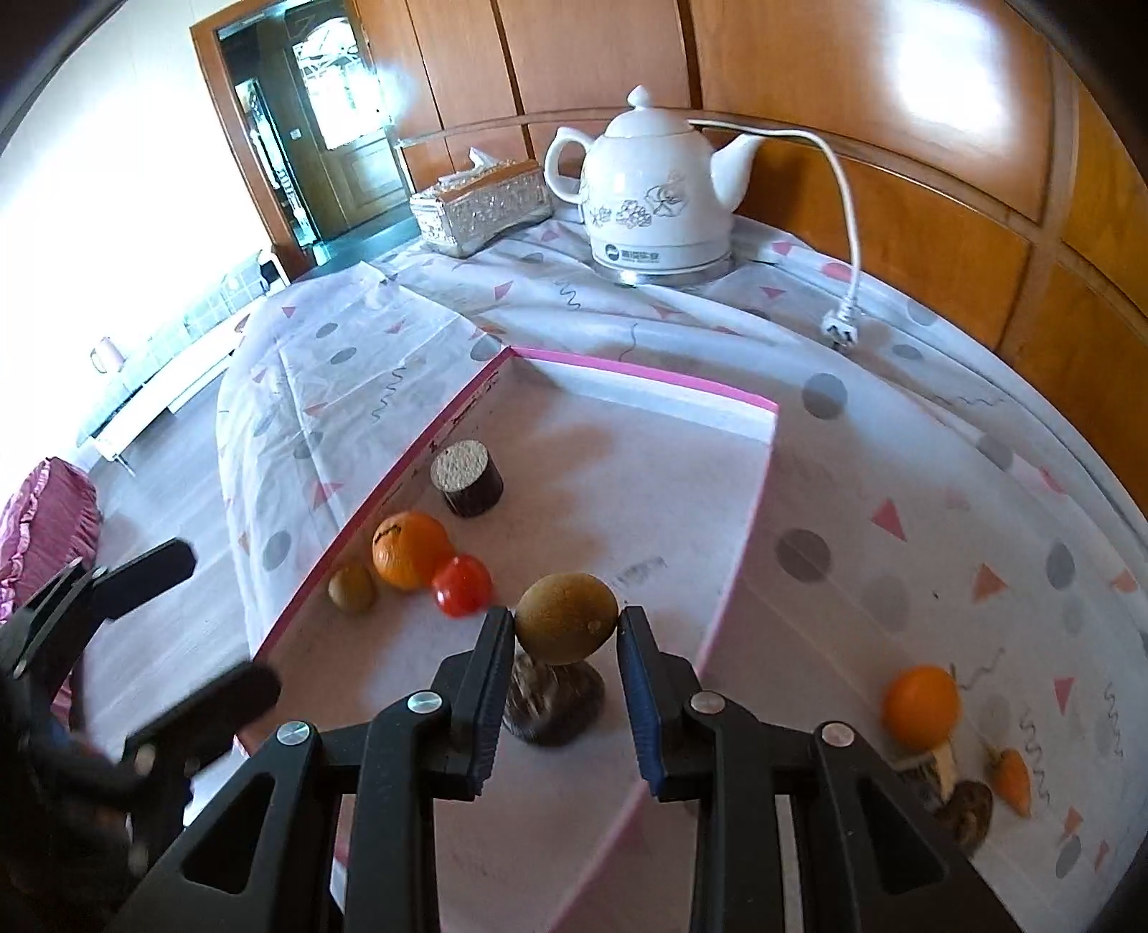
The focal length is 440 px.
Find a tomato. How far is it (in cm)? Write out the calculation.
Location: (464, 588)
Endpoints: (450, 560), (474, 612)
Span in pixels = √((474 − 450)² + (612 − 560)²) = 57 px
Actual span ≈ 2.6 cm
Depth = focal length × actual span ÷ span in pixels = 440 × 2.6 ÷ 57 = 20.1 cm
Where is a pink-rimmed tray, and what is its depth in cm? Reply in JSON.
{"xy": [631, 471], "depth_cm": 24.5}
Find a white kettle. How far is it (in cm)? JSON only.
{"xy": [659, 199], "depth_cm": 30.6}
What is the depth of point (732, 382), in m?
0.273
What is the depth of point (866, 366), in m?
0.273
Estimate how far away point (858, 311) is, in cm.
31.7
